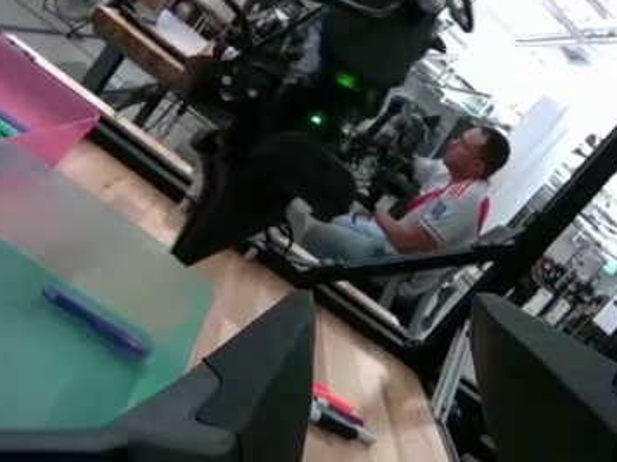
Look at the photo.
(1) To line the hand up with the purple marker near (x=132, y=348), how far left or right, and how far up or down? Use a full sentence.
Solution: The planar move that aligns the end effector with the purple marker near (x=132, y=348) is 17.4 centimetres left and 17.1 centimetres down.
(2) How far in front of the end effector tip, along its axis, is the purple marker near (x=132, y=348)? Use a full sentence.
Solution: The remaining forward travel before the fingers are even with the purple marker near (x=132, y=348) is 26.1 centimetres.
